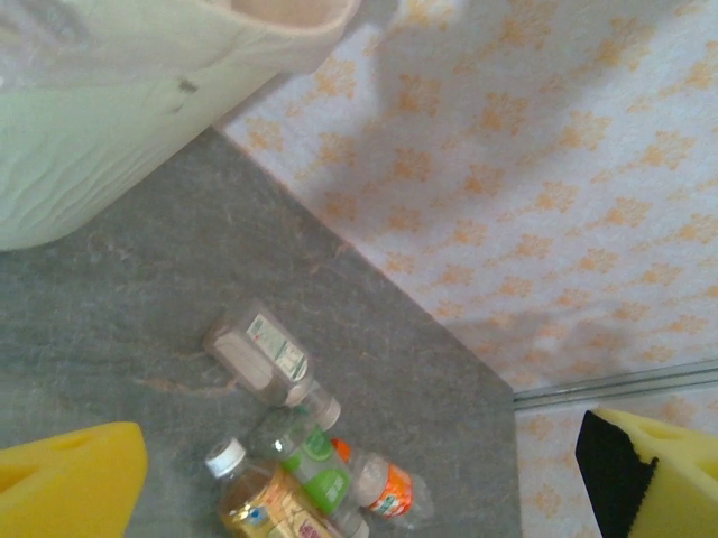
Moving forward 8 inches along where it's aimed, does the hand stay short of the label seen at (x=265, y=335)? Yes.
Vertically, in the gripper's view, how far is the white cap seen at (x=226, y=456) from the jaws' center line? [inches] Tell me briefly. 9.1 inches down.
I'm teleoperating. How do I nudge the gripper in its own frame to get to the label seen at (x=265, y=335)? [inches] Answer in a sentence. The TCP reaches the label seen at (x=265, y=335) after a tool-frame translation of 3.6 inches left, 6.7 inches down and 11.2 inches forward.
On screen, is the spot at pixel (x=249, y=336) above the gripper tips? Yes.
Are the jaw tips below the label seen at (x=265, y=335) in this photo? Yes.
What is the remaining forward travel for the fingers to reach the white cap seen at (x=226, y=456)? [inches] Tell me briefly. 7.7 inches forward.
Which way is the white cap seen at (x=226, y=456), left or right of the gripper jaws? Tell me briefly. Looks like left.
